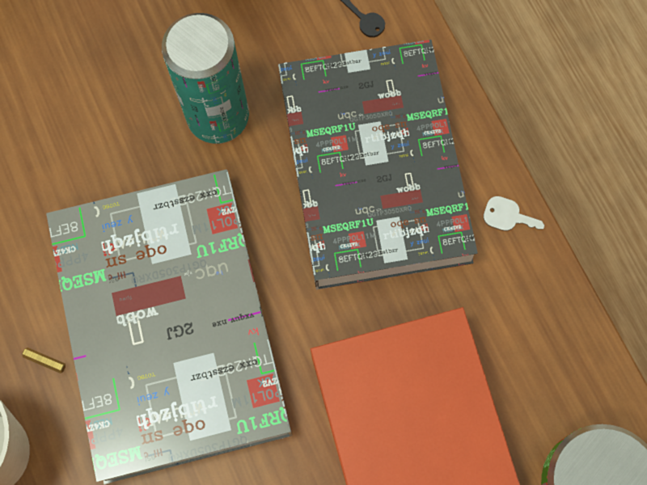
So is the book @ column 166, row 327 further from the camera than 2 meters, would you say?
(1) No
(2) Yes

(1) No

Depth to the can @ column 206, row 77, please.
(1) 0.407 meters
(2) 1.496 meters
(3) 0.212 meters
(4) 0.780 meters

(4) 0.780 meters

Range to the surface at column 480, row 167?
(1) 0.894 meters
(2) 1.704 meters

(1) 0.894 meters

